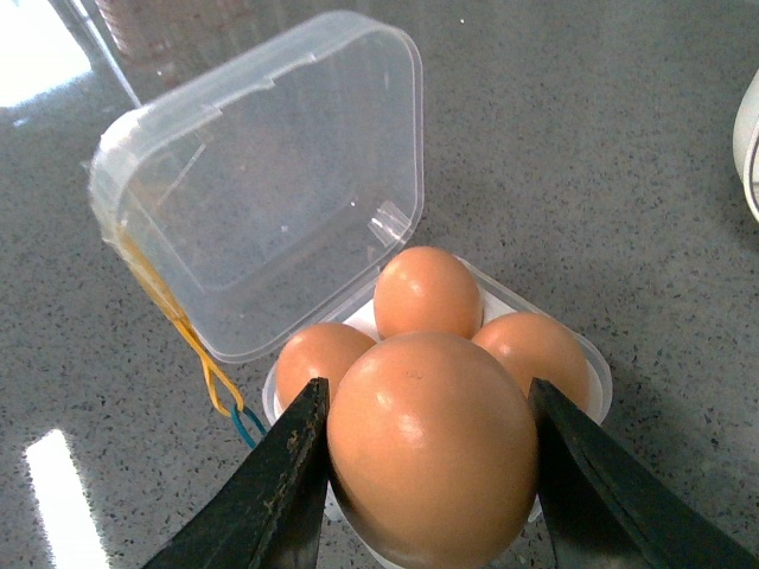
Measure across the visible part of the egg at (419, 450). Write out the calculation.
True size ≈ 3.7 cm
Endpoints: (330, 450), (536, 450)
Apparent size = 536 − 330 = 206 px
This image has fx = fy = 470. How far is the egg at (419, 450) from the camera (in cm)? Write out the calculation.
Depth = focal length × true size ÷ apparent size = 470 × 3.7 ÷ 206 = 8.4 cm
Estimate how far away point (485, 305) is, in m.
0.180
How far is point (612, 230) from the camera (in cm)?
24.3
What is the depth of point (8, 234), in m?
0.347
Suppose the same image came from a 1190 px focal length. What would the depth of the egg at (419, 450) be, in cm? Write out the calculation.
Depth = focal length × true size ÷ apparent size = 1190 × 3.7 ÷ 206 = 21.4 cm
